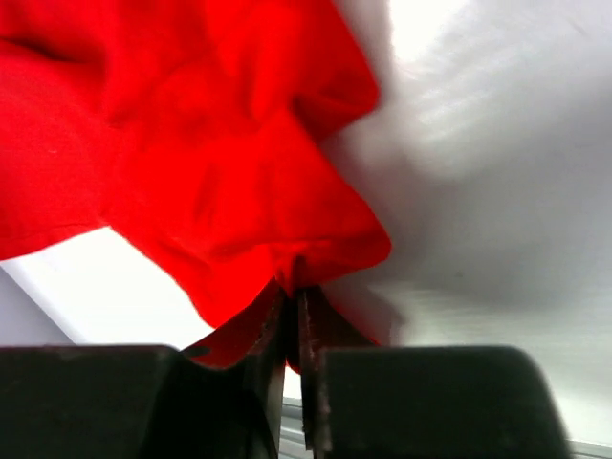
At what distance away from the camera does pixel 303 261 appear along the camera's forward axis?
13.2cm

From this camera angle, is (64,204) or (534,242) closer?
(534,242)

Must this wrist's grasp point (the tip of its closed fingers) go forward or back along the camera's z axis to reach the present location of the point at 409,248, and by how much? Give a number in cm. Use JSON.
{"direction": "back", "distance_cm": 2.4}

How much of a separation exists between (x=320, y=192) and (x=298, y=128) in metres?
0.021

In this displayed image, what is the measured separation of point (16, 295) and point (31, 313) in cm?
3.6

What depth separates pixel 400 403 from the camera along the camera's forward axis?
0.102 feet

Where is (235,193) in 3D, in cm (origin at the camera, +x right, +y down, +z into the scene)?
(-2.6, -1.4, 13.8)

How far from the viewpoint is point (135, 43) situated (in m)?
0.122

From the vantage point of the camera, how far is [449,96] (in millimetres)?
92

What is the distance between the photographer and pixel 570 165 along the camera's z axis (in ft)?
0.282

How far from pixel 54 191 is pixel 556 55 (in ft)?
0.836

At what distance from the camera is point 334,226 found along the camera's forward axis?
0.401 feet

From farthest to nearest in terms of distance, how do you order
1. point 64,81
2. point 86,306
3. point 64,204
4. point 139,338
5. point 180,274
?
point 86,306 → point 139,338 → point 64,204 → point 180,274 → point 64,81

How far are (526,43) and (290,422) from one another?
0.278 metres

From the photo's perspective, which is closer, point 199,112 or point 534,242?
point 534,242

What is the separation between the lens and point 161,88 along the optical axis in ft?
0.424

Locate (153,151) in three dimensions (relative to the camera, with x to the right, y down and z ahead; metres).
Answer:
(-0.062, -0.032, 0.151)

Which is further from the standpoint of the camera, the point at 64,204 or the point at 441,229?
the point at 64,204

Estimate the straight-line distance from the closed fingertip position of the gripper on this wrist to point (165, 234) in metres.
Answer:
0.074

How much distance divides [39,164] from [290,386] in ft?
0.660

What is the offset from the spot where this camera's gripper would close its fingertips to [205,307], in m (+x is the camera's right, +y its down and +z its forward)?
(-0.049, 0.020, 0.048)

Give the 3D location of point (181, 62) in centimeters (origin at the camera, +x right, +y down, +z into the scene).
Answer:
(-4.1, -5.5, 12.1)

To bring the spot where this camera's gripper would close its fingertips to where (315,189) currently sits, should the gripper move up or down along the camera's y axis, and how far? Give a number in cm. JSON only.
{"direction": "up", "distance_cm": 3.3}

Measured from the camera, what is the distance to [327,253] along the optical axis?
12.7 centimetres

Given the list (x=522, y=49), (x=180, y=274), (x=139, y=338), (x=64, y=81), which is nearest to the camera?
(x=522, y=49)

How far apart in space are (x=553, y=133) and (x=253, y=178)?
8.7 cm

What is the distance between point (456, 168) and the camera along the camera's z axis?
3.98 inches
